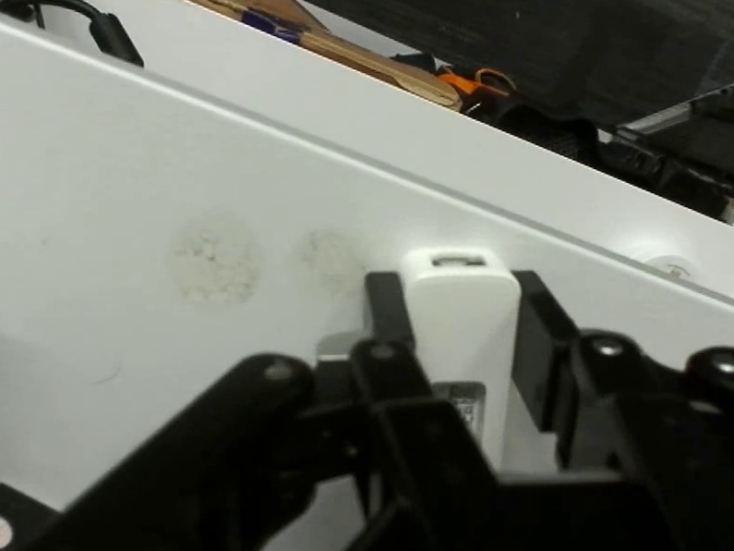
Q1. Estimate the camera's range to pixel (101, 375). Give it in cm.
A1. 18.8 cm.

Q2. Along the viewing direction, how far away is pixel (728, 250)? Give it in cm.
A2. 53.8 cm.

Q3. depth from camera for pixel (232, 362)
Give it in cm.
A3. 18.5 cm.

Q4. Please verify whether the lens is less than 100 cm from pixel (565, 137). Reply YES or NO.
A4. YES.

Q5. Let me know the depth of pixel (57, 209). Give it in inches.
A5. 6.8 in.

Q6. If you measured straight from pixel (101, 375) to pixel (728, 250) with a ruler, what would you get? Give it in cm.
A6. 50.3 cm.

